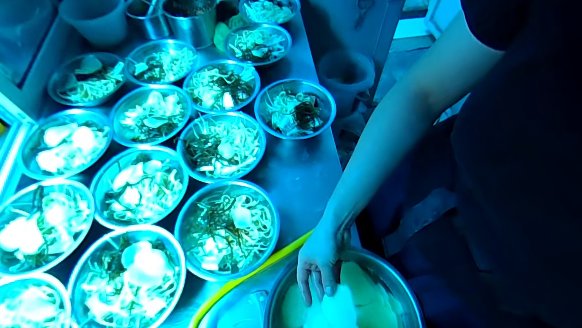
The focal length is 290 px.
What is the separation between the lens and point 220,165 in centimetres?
62.4

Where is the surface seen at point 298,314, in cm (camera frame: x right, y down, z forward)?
(1.3, 25.0, 48.5)

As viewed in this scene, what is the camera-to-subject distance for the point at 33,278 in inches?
19.48

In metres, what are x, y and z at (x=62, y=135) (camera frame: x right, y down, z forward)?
(-0.513, -0.064, 0.656)

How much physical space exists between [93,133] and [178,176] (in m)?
0.222

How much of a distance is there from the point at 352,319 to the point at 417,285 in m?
0.109

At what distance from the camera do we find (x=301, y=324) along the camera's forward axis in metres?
0.478

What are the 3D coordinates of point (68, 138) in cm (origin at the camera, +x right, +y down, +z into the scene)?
(-49.5, -5.6, 65.1)

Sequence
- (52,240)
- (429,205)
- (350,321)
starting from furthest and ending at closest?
(52,240)
(350,321)
(429,205)

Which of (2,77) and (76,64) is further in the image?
(76,64)

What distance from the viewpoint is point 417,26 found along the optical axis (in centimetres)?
205.5

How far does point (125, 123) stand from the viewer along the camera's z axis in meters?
0.704

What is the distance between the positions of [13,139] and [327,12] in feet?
3.661

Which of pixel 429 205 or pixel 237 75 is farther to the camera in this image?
pixel 237 75

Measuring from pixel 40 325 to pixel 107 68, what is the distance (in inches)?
23.82

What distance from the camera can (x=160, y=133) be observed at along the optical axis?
26.15 inches

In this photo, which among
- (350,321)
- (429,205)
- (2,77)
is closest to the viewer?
(429,205)

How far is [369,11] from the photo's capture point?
1220mm

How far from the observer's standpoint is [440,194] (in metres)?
0.352

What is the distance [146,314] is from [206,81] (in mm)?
528

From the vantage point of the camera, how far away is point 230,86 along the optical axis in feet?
2.395

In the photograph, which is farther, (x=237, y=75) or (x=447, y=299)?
(x=237, y=75)

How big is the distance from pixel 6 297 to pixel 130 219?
0.711 ft
